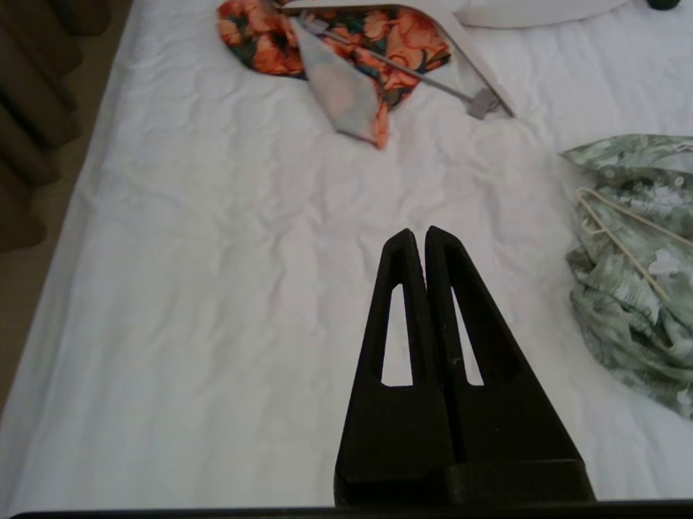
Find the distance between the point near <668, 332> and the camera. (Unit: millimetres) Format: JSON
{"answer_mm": 511}

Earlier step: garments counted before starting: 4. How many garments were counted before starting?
4 garments

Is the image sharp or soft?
Soft and slightly blurry

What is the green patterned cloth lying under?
A thin cream cord or strap

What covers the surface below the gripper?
White quilted fabric

